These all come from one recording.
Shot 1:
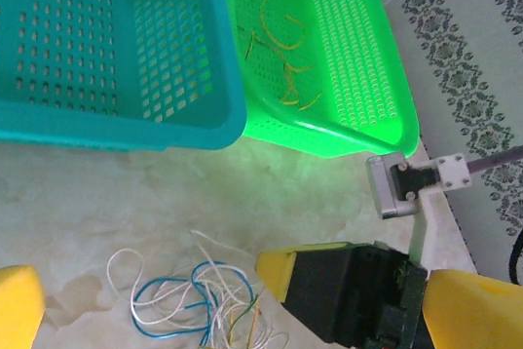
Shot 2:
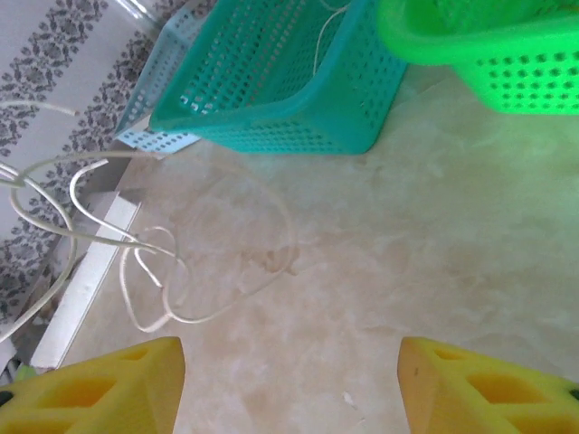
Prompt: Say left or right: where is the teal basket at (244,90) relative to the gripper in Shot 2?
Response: left

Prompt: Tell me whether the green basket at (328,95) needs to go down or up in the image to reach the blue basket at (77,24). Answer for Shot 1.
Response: up

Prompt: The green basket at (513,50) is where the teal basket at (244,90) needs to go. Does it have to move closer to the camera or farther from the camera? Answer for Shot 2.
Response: closer

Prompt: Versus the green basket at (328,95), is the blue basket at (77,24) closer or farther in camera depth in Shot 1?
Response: closer

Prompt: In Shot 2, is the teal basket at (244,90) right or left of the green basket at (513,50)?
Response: left

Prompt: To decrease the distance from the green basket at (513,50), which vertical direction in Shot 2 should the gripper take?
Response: up

